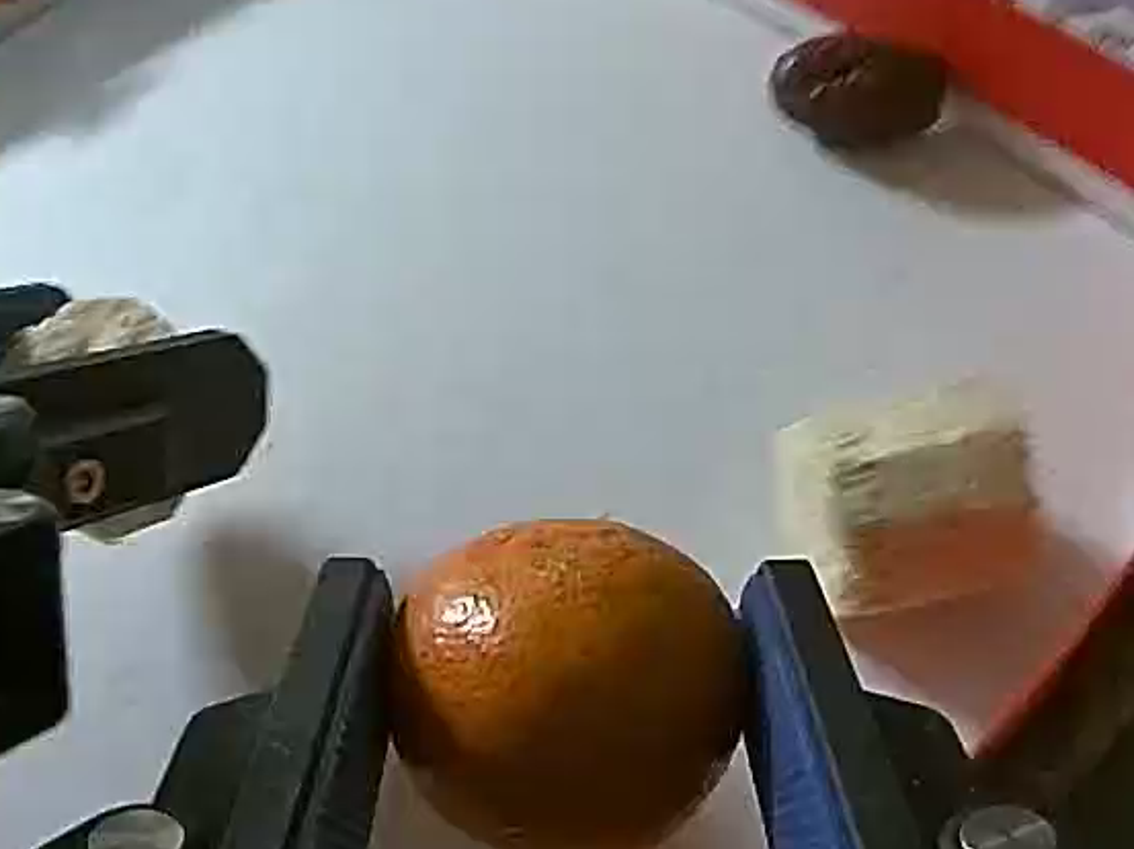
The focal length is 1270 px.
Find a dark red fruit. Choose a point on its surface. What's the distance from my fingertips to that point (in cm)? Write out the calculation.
Where the fingertips would meet: pixel (554, 628), depth: about 12.9 cm
Dark red fruit: pixel (849, 87), depth: about 20.5 cm
Forward = object depth - fingertip depth = 20.5 - 12.9 = 7.6 cm
Right of the fingertips: about 5.0 cm
Down from the fingertips: about -6.9 cm
Distance = sqrt(forward^2 + right^2 + down^2) = sqrt(7.6^2 + 5.0^2 + (-6.9)^2) = 11.4 cm
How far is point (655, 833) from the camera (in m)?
0.11
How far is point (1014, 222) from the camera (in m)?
0.20
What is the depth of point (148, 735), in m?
0.15
